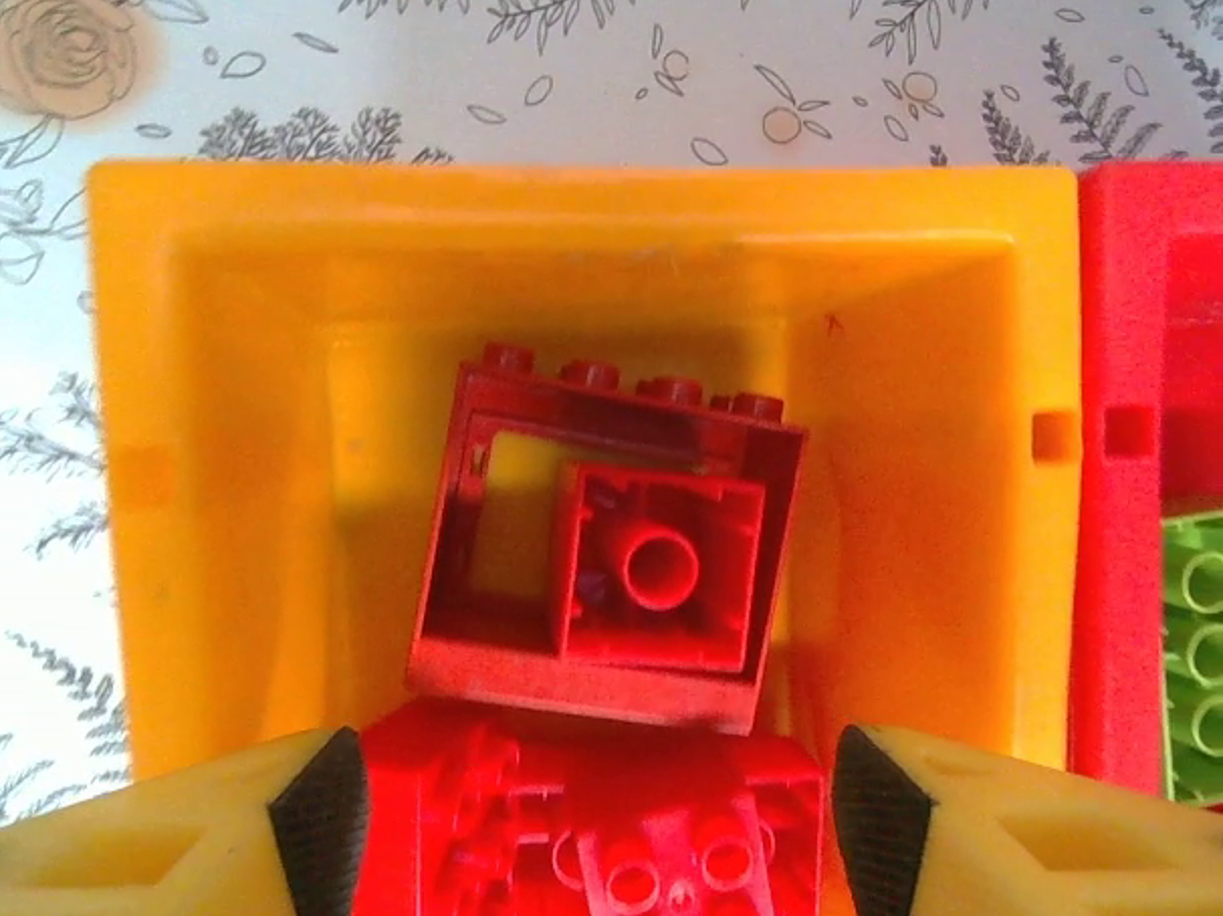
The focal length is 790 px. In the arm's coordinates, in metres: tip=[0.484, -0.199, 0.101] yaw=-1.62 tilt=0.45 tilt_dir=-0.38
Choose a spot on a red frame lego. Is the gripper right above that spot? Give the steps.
Red frame lego: pixel (582, 684)
Going straight down, the gripper lands at: (557, 667)
Offset right in the picture ≈ 0.004 m
Offset up in the picture ≈ -0.004 m
Picture right, in the arm's axes = (cos(yaw), sin(yaw)) = (cos(-1.62), sin(-1.62)) = (-0.049, -0.999)
Picture up, in the arm's axes = (-sin(yaw), cos(yaw)) = (0.999, -0.049)
Move = offset right × picture right + offset up × picture up = 0.004 × (-0.049, -0.999) + (-0.004) × (0.999, -0.049) = (-0.004, -0.004) m
New position = tip + move = (0.484, -0.199) + (-0.004, -0.004) = (0.480, -0.203) m
Length of the move = √((-0.004)² + (-0.004)²) = 0.006 m
Lined up (within 0.02 m)? 0.006 < 0.02, so yes
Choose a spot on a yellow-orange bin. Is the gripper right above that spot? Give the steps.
Yellow-orange bin: pixel (537, 194)
Going straight down, the gripper lands at: (557, 667)
Offset right in the picture ≈ -0.006 m
Offset up in the picture ≈ 0.067 m
Picture right, in the arm's axes = (cos(yaw), sin(yaw)) = (cos(-1.62), sin(-1.62)) = (-0.049, -0.999)
Picture up, in the arm's axes = (-sin(yaw), cos(yaw)) = (0.999, -0.049)
Move = offset right × picture right + offset up × picture up = -0.006 × (-0.049, -0.999) + 0.067 × (0.999, -0.049) = (0.067, 0.003) m
New position = tip + move = (0.484, -0.199) + (0.067, 0.003) = (0.551, -0.196) m
Length of the move = √(0.067² + 0.003²) = 0.067 m
Lined up (within 0.02 m)? 0.067 ≥ 0.02, so no
